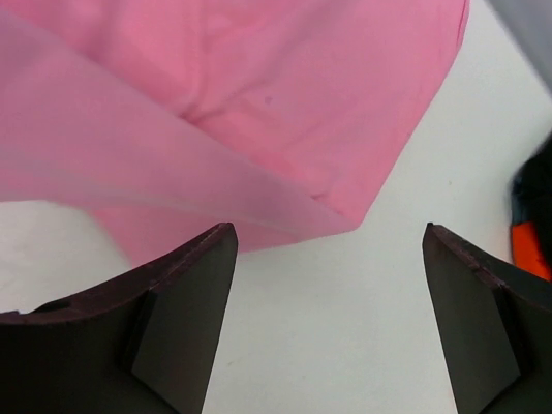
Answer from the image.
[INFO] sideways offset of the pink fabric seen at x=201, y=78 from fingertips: 9.5cm left
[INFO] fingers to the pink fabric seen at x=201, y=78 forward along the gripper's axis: 17.0cm
